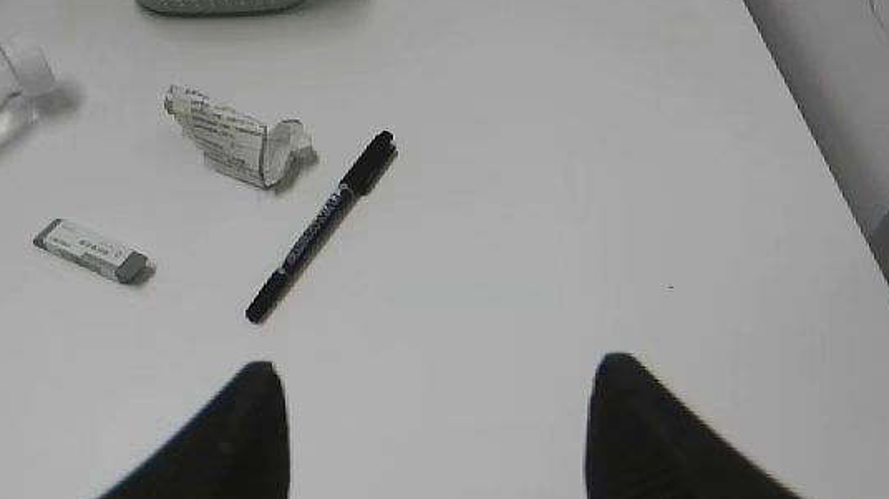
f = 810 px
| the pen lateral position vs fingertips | Left 3.9 centimetres. |
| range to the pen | 44.0 centimetres. |
